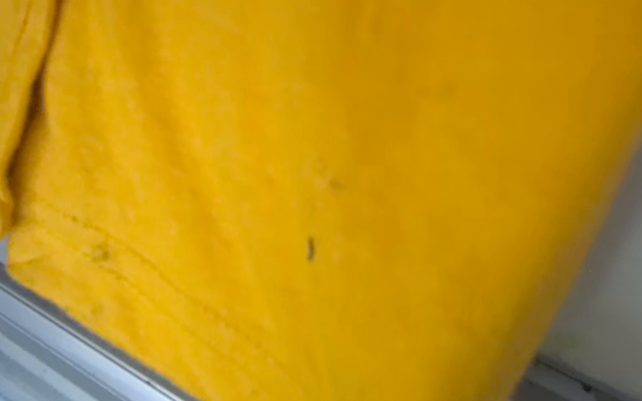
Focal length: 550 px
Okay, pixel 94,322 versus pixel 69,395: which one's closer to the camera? Pixel 94,322
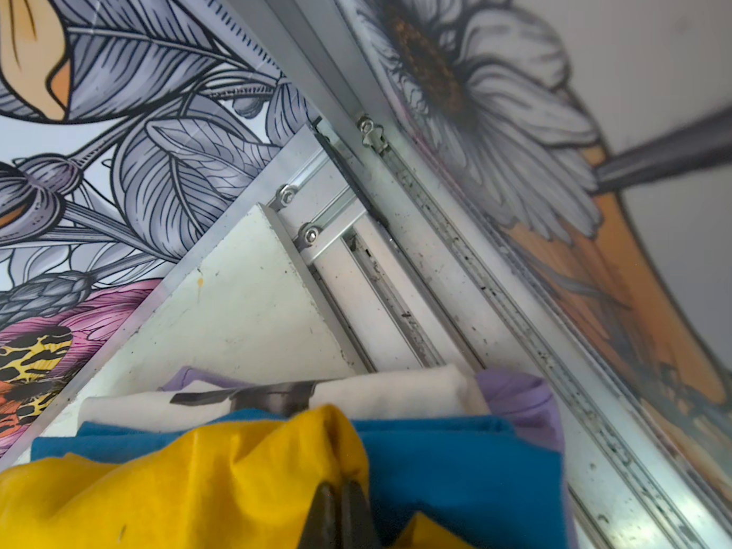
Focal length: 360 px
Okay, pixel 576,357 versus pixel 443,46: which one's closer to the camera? Pixel 443,46
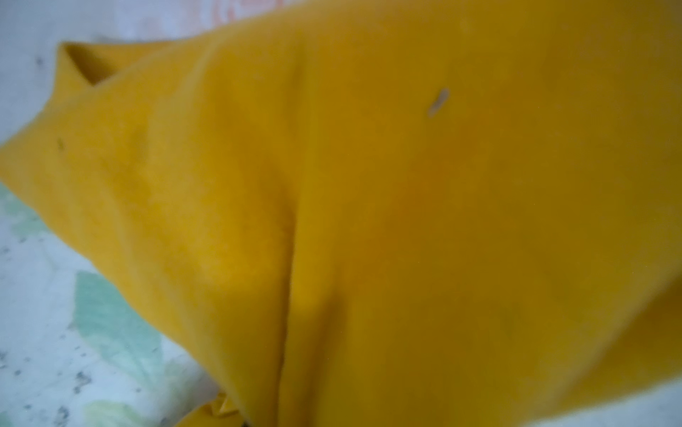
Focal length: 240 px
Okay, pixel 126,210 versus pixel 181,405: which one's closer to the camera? Pixel 126,210
